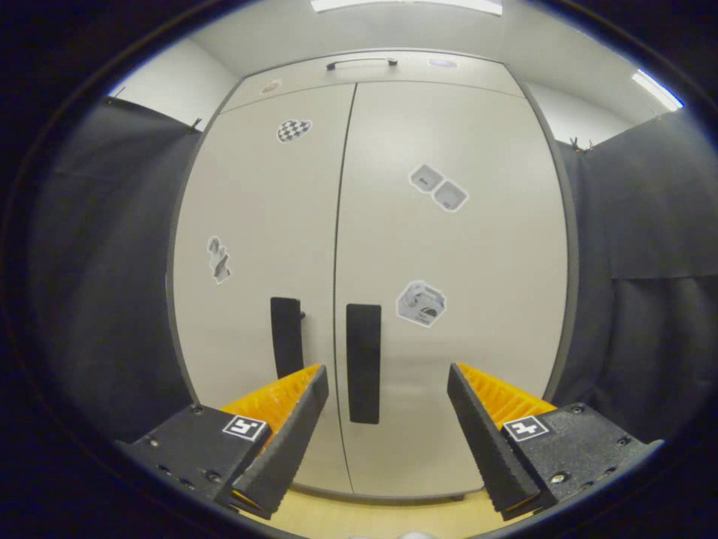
depth of point (271, 293)
Roughly is fine. Answer in a sentence.
Seen from the camera, point (271, 293) lies at a depth of 248 mm.
Point (458, 211) — depth? Roughly is fine. Answer in a sentence.
In this image, the depth of point (458, 211) is roughly 216 mm.
At what distance from the camera does point (212, 417) appear? Roughly is fine. Answer in a sentence.
Measured from the camera, point (212, 417) is 67 mm away.
What's the extra depth of point (205, 216) beyond point (566, 230)? Roughly is fine. Answer in a sentence.
Subtracting the depth of point (566, 230) from that of point (205, 216) gives 74 mm.
What distance is point (289, 291) from the camera at? Roughly is fine. Answer in a sentence.
Along the camera's viewing axis, point (289, 291) is 246 mm out.
distance from camera to point (410, 155)? Roughly is fine. Answer in a sentence.
Point (410, 155) is at a depth of 229 mm.
